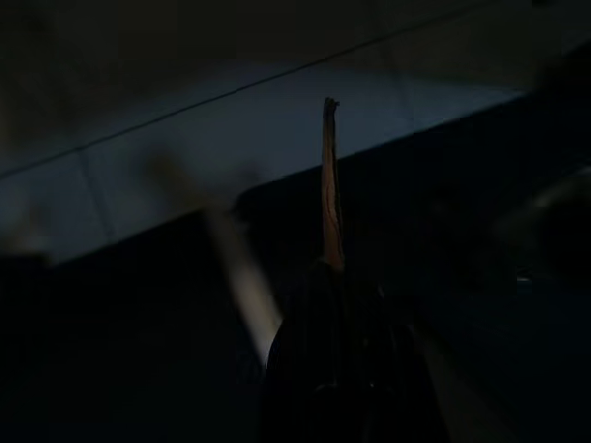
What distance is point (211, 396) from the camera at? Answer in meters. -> 0.664 m or so.
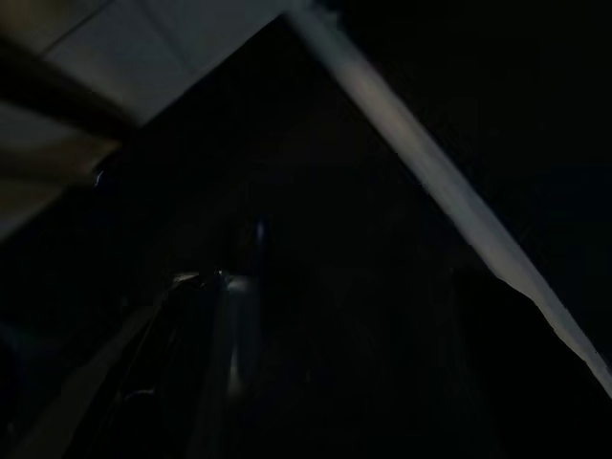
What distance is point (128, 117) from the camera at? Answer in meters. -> 0.654 m or so.
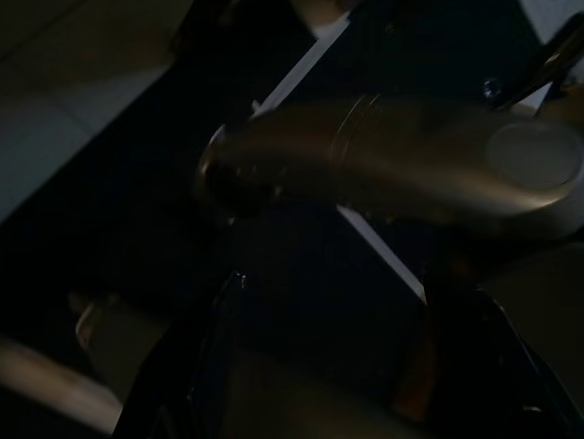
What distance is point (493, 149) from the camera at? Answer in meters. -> 0.260 m or so.
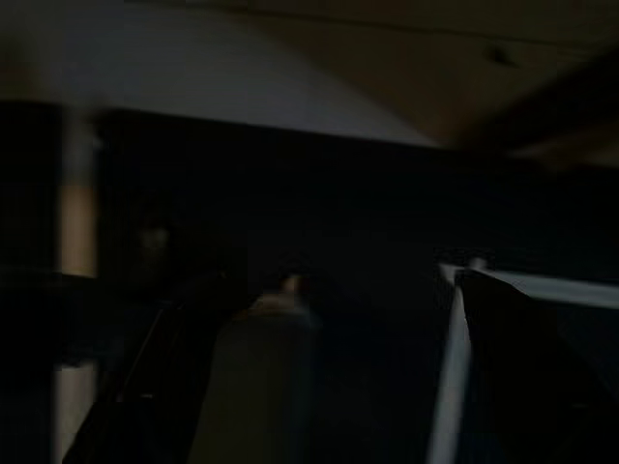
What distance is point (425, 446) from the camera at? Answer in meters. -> 0.642 m or so.
